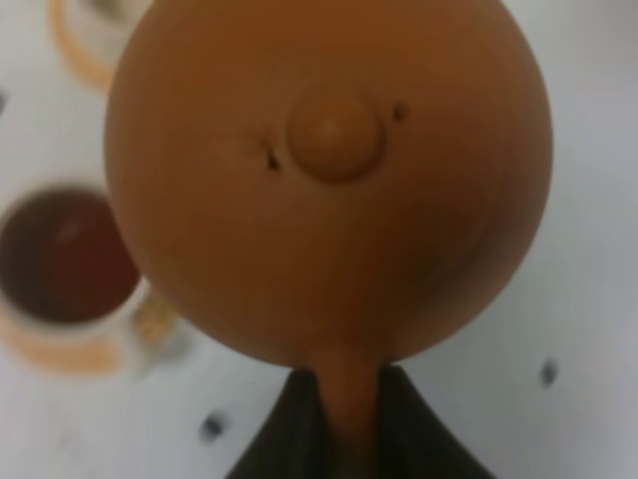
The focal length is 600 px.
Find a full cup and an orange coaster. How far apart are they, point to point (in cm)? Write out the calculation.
Full cup: pixel (63, 254), depth ≈ 22.7 cm
Orange coaster: pixel (60, 349), depth ≈ 22.6 cm
Gap in the image plane ≈ 3.5 cm
Depth gap = 22.7 - 22.6 = 0.1 cm
Total distance = √(gap in the image plane² + depth gap²) = √(3.5² + 0.1²) = 3.5 cm
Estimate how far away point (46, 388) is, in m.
0.224
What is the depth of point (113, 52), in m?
0.245
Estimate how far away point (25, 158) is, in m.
0.233
